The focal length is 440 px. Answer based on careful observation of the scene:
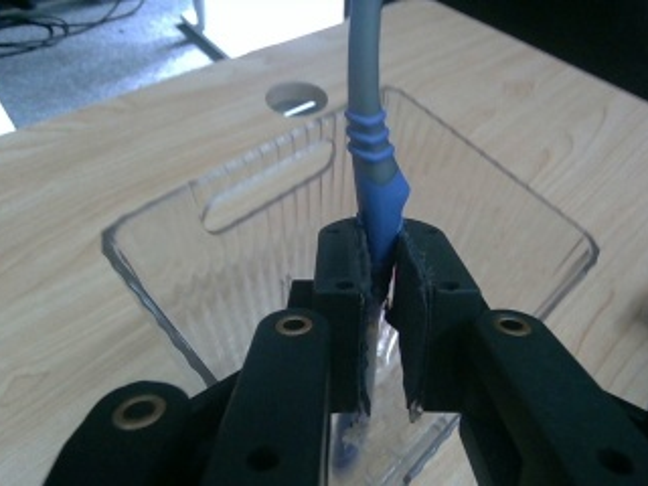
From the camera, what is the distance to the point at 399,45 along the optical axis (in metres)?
0.422

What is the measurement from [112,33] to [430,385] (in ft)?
6.261

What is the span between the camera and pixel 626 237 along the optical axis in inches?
10.82

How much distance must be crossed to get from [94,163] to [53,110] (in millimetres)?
1257

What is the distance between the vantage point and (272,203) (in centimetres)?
14.7

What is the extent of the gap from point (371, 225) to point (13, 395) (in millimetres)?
190

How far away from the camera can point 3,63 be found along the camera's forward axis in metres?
1.454

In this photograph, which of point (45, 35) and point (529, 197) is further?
point (45, 35)

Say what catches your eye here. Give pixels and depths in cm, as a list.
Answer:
- container (158,217): 11.5 cm

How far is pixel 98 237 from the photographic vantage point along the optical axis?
25.4cm

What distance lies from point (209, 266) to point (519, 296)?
0.358 ft

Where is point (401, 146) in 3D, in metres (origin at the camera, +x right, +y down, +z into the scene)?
(0.029, -0.036, 0.165)

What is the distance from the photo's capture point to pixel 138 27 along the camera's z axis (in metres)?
1.664

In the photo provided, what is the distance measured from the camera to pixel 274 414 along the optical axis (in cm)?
5.5

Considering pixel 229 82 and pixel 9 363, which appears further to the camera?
pixel 229 82

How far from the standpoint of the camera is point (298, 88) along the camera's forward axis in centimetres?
36.8

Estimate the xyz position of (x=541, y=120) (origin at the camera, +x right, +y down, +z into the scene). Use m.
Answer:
(0.178, -0.100, 0.354)

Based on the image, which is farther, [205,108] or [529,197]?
[205,108]
